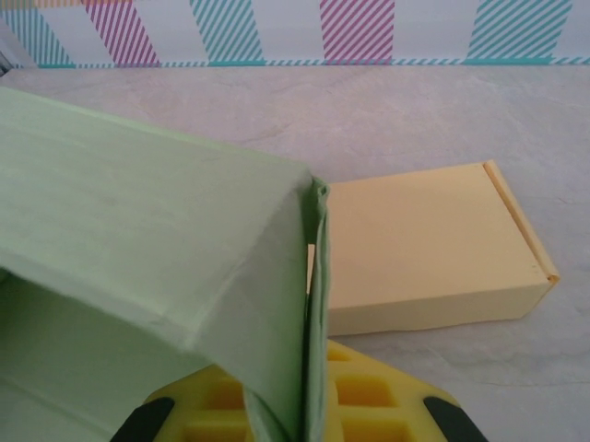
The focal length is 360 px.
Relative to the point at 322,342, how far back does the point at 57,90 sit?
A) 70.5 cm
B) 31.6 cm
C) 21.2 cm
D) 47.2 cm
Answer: D
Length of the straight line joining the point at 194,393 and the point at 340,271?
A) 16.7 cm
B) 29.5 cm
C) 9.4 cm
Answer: A
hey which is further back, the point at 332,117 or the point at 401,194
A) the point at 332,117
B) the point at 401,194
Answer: A
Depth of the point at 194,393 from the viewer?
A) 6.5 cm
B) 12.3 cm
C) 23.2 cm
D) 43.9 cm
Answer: A
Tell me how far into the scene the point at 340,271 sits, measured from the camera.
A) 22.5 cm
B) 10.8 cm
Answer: A
